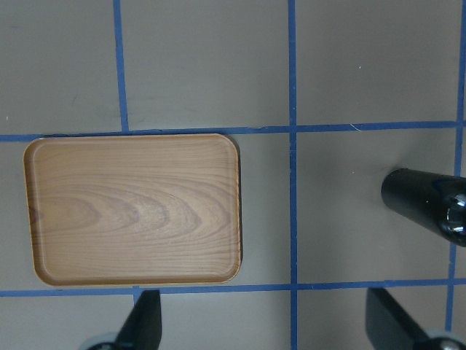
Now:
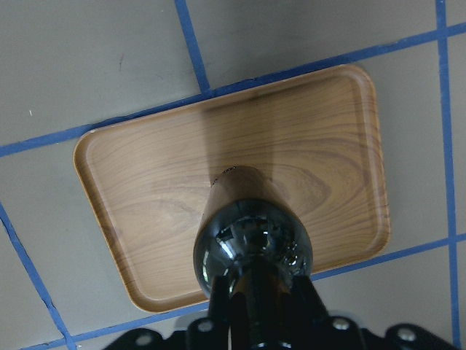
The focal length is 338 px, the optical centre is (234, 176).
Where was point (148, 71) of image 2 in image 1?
[90, 109]
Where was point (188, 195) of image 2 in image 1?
[96, 200]
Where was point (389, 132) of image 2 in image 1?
[250, 189]
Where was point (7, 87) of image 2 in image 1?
out of view
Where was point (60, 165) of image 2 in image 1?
[14, 156]
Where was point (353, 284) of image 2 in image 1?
[210, 305]
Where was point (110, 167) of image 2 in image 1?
[47, 166]
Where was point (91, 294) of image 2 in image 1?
[7, 259]
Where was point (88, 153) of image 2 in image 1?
[35, 153]
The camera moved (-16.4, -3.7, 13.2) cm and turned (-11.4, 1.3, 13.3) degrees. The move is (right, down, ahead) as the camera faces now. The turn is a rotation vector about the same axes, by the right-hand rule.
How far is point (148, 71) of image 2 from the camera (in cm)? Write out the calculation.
Match in image 1: (90, 109)
Lens distortion: small
With the camera's turn undone = (90, 109) rotated by (11.4, -1.3, -13.3) degrees = (53, 74)
Parallax in x = 53 - 148 = -95 px
Pixels from centre = 53 - 234 = -181 px
Depth = (focal length · move right - pixels from centre · move ahead) / parallax = (338 · (-16.4) - (-181) · 13.2) / (-95) = (-5543.2 - (-2389.2)) / (-95) = -3154 / (-95) = 33.2 cm
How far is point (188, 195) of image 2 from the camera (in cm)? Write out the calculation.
Match in image 1: (96, 200)
Lens distortion: small
With the camera's turn undone = (96, 200) rotated by (11.4, -1.3, -13.3) degrees = (89, 165)
Parallax in x = 89 - 188 = -99 px
Pixels from centre = 89 - 234 = -145 px
Depth = (focal length · move right - pixels from centre · move ahead) / parallax = (338 · (-16.4) - (-145) · 13.2) / (-99) = (-5543.2 - (-1914)) / (-99) = -3629.2 / (-99) = 36.7 cm
